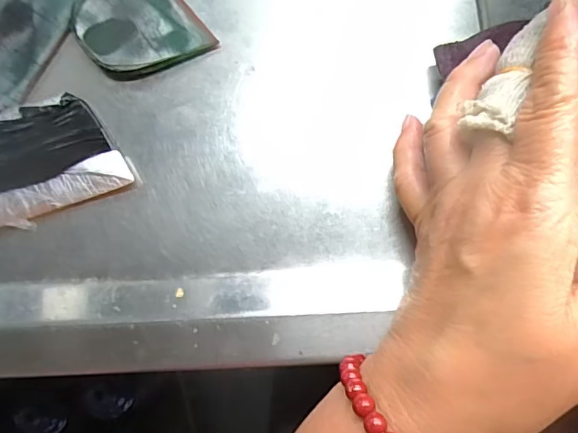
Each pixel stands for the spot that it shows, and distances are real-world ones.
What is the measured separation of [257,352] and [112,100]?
6.12 inches

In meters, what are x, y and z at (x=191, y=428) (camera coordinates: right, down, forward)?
(-0.159, 0.348, 0.842)

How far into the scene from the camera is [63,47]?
0.930ft

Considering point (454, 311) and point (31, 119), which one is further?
point (31, 119)

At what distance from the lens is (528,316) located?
0.145 metres

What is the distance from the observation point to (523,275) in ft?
0.481

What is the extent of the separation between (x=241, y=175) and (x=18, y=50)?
142mm

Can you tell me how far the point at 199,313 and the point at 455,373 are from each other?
0.429 ft

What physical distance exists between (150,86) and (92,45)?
1.48 inches

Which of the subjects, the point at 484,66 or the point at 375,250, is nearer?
the point at 484,66

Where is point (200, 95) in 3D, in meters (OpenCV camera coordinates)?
(-0.047, -0.065, 0.267)

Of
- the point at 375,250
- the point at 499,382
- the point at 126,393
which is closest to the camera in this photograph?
the point at 499,382

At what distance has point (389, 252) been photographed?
0.806 ft

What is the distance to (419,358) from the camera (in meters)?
0.164

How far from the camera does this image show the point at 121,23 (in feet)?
0.889

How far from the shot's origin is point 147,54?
0.880 ft

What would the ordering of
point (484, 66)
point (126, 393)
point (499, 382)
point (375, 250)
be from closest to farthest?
point (499, 382) → point (484, 66) → point (375, 250) → point (126, 393)

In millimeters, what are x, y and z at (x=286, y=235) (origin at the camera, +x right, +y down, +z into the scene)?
(-1, 10, 252)

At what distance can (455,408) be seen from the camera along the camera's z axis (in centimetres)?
15.5

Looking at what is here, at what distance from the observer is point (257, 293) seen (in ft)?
0.808

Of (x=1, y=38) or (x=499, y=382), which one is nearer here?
(x=499, y=382)

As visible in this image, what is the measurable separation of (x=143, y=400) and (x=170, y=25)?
58.2 centimetres
